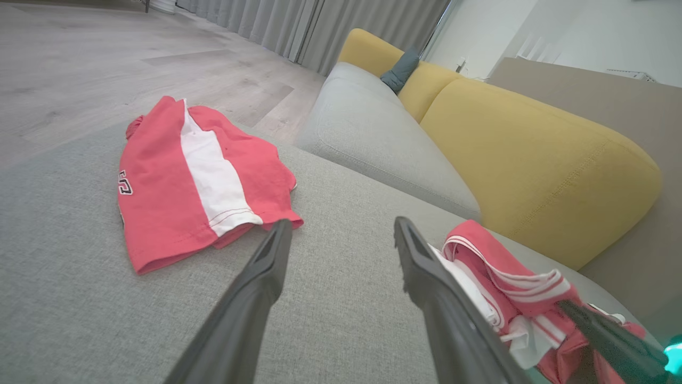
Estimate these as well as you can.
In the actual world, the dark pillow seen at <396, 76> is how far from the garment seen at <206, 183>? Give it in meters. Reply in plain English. It comes to 2.43 metres.
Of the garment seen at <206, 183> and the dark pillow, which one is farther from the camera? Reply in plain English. The more distant is the dark pillow.
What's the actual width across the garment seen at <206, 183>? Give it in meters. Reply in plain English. 0.15 metres or so.
